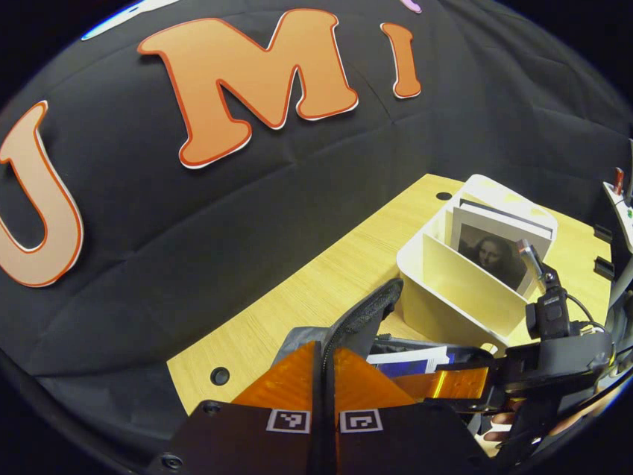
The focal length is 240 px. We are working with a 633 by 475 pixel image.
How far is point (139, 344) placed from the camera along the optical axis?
0.389 m

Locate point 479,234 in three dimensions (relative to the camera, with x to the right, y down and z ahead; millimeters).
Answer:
(248, -9, 302)

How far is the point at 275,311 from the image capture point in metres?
0.549

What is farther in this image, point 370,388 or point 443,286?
point 443,286

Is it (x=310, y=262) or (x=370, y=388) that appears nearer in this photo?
(x=370, y=388)

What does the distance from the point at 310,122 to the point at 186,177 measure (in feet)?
0.829

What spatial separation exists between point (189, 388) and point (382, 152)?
2.823ft

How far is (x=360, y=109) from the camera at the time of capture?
18.30 inches

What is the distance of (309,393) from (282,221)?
443 millimetres

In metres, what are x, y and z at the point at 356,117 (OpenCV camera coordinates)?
(0.090, -0.309, 0.472)

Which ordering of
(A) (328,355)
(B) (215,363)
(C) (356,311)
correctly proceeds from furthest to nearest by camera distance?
(B) (215,363) > (C) (356,311) > (A) (328,355)

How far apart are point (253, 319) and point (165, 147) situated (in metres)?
0.471

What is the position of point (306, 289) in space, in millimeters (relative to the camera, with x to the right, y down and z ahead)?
(-24, 147, 579)

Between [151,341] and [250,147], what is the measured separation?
52.7 cm

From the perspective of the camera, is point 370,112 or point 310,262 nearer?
point 370,112

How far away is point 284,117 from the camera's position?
365mm

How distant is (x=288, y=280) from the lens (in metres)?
0.618

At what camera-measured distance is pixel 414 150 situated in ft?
2.295

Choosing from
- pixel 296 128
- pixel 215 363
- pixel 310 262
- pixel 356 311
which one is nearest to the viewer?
pixel 356 311

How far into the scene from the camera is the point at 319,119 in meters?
0.415

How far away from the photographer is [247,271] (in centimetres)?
50.9

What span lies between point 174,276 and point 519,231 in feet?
1.882

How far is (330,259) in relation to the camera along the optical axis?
2.111 ft
